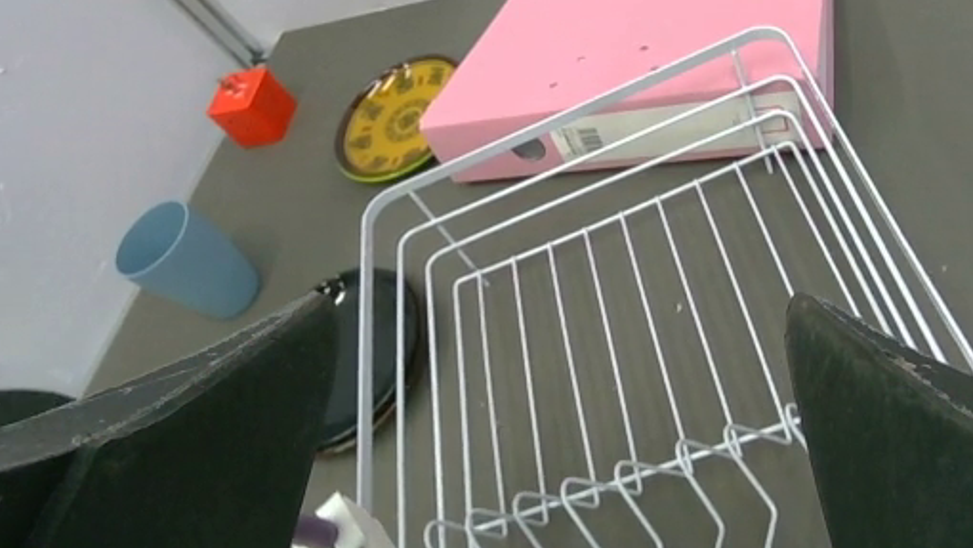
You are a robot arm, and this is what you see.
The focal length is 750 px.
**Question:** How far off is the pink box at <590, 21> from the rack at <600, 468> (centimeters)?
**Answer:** ~37.2 cm

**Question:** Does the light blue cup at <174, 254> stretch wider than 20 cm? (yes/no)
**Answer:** no

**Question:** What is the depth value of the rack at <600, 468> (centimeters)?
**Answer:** It's roughly 46.7 cm from the lens.

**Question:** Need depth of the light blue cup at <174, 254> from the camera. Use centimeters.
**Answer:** Around 61.0 cm.

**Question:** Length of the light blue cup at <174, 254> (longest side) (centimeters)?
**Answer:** close to 11.9 cm

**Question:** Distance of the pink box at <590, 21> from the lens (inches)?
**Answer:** Somewhere near 25.5 in.

